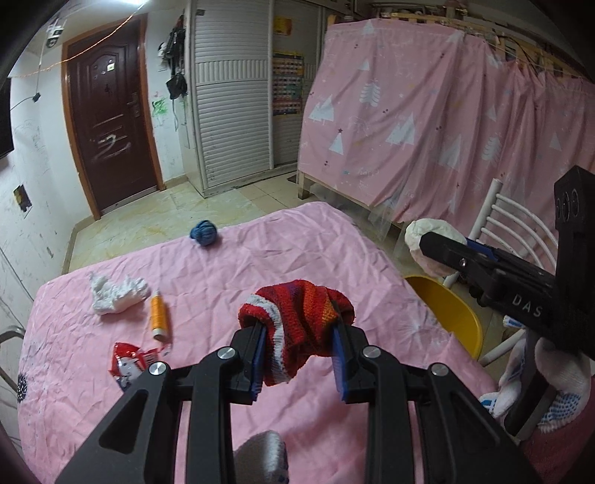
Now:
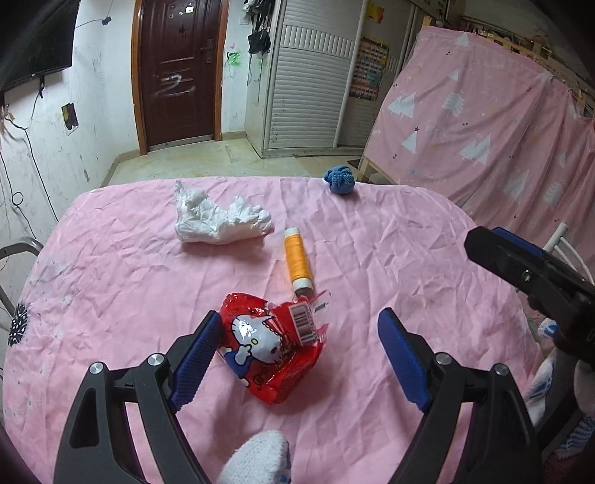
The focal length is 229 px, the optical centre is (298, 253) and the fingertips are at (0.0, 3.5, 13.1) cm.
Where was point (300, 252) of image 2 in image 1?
[156, 310]
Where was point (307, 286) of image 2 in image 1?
[158, 333]
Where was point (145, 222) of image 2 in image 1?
[80, 304]
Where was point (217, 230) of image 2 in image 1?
[112, 304]
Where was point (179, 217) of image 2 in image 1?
[93, 299]
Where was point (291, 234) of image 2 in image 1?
[153, 297]
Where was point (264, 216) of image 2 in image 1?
[143, 285]
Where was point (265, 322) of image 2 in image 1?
[136, 362]
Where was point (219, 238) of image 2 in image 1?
[115, 309]
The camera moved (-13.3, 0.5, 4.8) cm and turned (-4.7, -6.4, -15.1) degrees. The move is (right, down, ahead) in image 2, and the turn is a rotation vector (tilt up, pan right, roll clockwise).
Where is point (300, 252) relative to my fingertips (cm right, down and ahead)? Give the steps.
Match in image 1: (156, 310)
Lens distortion: too large to triangulate
Depth by eye ≈ 17.1 cm
Right of the camera = (x − centre x) × depth / focal length = (300 − 298) × 17.1 / 229 = 0.1 cm
Down from the camera = (y − centre y) × depth / focal length = (252 − 253) × 17.1 / 229 = -0.1 cm
From the fingertips = (right, down, depth) − fingertips = (0.1, -0.1, 17.1) − (0.0, 3.5, 13.1) = (0.1, -3.6, 4.0) cm
If I closed now, would that point be between the fingertips? no
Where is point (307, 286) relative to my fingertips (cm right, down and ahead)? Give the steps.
Match in image 1: (158, 333)
Lens distortion: too large to triangulate
Depth by eye ≈ 15.2 cm
Right of the camera = (x − centre x) × depth / focal length = (307 − 298) × 15.2 / 229 = 0.6 cm
Down from the camera = (y − centre y) × depth / focal length = (286 − 253) × 15.2 / 229 = 2.2 cm
From the fingertips = (right, down, depth) − fingertips = (0.6, 2.2, 15.2) − (0.0, 3.5, 13.1) = (0.6, -1.3, 2.1) cm
If I closed now, would that point be between the fingertips? no
